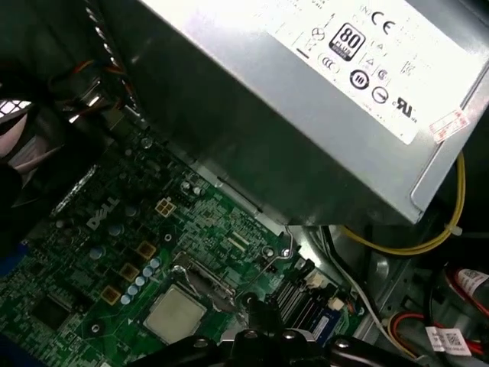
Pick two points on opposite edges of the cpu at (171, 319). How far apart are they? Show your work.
True size ≈ 3.4 cm
Endpoints: (159, 336), (191, 296)
Apparent size = √((191 - 159)² + (336 - 296)²) = 51 px
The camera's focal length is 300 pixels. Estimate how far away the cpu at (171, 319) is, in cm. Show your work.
Depth = focal length × true size / apparent size = 300 × 3.4 / 51 = 20.0 cm
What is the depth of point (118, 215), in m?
0.21
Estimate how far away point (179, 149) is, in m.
0.23
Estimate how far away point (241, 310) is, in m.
0.21
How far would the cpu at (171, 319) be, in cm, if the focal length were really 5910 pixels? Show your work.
Depth = focal length × true size / apparent size = 5910 × 3.4 / 51 = 394.0 cm
